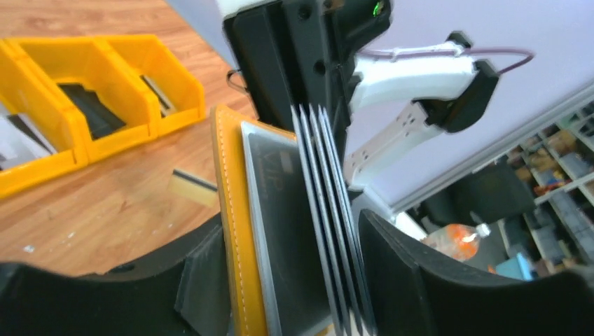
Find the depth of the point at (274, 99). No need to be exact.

roughly 19 centimeters

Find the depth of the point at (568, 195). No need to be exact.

roughly 415 centimeters

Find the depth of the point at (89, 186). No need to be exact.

roughly 42 centimeters

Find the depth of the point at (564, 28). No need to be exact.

roughly 63 centimeters

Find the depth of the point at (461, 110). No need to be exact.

roughly 42 centimeters

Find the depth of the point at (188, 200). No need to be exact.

roughly 51 centimeters

